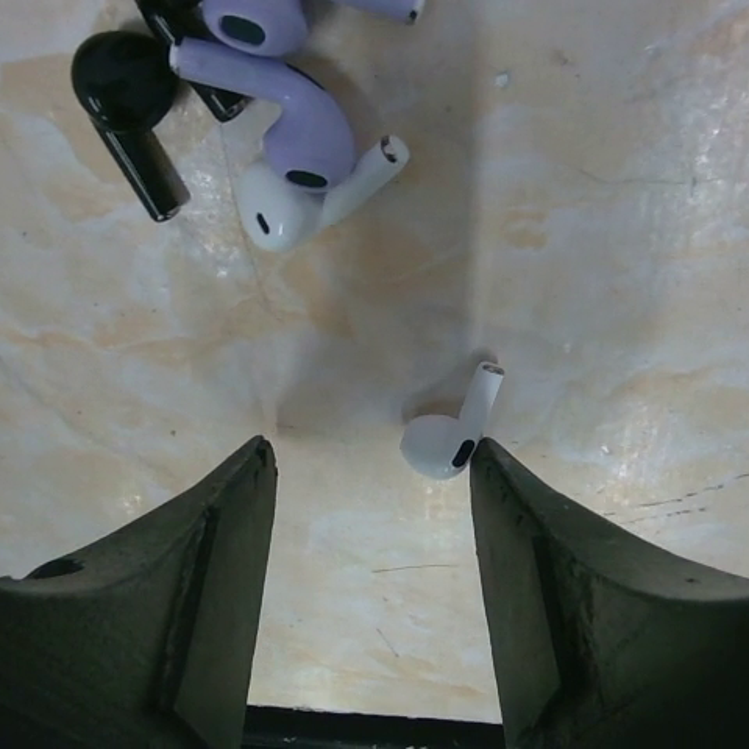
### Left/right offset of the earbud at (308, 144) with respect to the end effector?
left 11 mm

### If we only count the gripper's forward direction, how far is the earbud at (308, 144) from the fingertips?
11 mm

